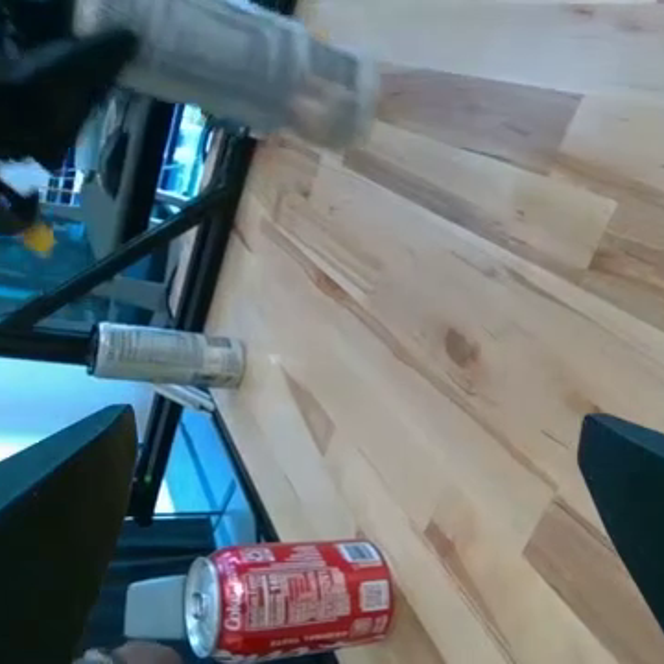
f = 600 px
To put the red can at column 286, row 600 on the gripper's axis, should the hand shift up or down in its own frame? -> Down.
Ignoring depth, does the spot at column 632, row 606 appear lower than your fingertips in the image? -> Yes.
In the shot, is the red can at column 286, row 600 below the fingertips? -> Yes.
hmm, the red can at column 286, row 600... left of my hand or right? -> Left.
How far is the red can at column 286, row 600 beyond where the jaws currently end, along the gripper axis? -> 6.9 in.
